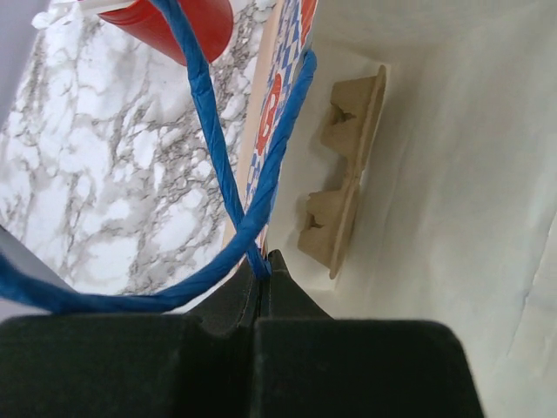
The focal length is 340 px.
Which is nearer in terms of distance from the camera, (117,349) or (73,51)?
(117,349)

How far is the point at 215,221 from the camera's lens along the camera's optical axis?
467 millimetres

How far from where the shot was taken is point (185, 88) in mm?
460

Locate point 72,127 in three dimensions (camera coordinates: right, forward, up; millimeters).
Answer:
(-319, 517, 131)

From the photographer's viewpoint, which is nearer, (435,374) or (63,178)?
(435,374)

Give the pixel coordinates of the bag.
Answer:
[444, 174]

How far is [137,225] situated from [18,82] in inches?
12.15

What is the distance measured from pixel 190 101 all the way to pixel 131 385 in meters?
0.473

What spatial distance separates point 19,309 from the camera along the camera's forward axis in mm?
506

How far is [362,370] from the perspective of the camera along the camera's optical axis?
0.031m

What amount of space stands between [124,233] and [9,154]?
25.5 centimetres

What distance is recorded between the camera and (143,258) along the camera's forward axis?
50.5 centimetres

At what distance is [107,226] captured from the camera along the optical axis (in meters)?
0.517

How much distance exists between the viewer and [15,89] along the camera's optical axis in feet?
1.774

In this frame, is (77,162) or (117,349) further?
(77,162)

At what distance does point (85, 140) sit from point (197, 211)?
213mm

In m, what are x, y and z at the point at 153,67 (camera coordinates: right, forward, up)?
(-0.177, 0.469, 0.202)

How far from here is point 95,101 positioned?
50.1 centimetres

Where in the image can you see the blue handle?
(222,178)
